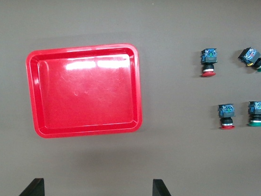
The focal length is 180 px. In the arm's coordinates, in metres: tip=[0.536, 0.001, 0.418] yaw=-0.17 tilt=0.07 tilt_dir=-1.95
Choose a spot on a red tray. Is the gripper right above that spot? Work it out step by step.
Red tray: at (85, 89)
Where the gripper would land: (109, 111)
Error right in the picture ~ -0.073 m
Error up in the picture ~ 0.071 m
Picture right, in the arm's axes = (cos(yaw), sin(yaw)) = (cos(-0.17), sin(-0.17)) = (0.986, -0.169)
Picture up, in the arm's axes = (-sin(yaw), cos(yaw)) = (0.169, 0.986)
Move = error right * picture right + error up * picture up = -0.073 * (0.986, -0.169) + 0.071 * (0.169, 0.986) = (-0.060, 0.082) m
Target = tip + move = (0.536, 0.001) + (-0.060, 0.082) = (0.476, 0.083) m
Distance to move = sqrt((-0.060)**2 + 0.082**2) = 0.102 m
Lined up (within 0.02 m)? 0.102 >= 0.02, so no
